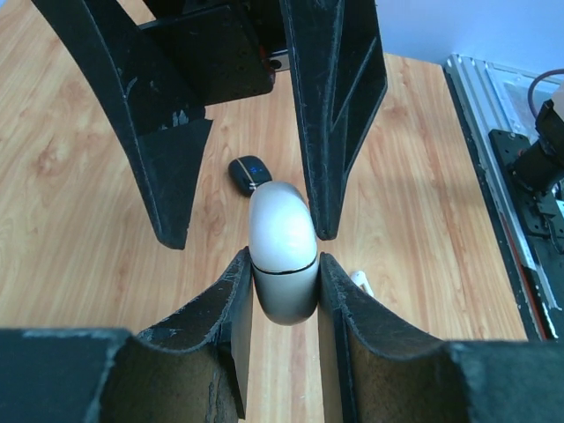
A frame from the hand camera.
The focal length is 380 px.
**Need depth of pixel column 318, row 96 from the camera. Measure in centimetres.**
12.0 cm

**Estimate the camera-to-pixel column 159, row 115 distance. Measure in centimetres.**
15.6 cm

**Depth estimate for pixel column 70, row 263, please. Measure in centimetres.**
36.6 cm

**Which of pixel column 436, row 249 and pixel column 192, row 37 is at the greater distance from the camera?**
pixel column 436, row 249

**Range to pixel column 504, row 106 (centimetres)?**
67.2 cm

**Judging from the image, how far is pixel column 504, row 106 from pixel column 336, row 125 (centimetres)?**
68.2 cm

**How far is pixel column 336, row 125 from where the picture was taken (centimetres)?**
13.0 cm

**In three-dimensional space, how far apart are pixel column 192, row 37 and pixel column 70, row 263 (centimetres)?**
29.3 cm

